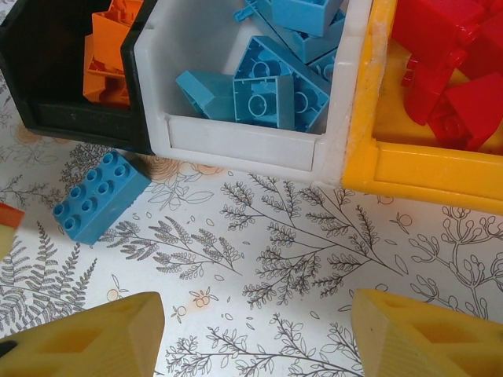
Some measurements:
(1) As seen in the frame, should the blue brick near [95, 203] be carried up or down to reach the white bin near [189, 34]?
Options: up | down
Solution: up
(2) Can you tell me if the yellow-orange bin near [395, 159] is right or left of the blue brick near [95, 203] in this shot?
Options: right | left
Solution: right
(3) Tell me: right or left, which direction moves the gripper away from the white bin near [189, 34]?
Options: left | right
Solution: right
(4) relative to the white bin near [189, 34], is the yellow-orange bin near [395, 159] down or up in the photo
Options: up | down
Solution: down
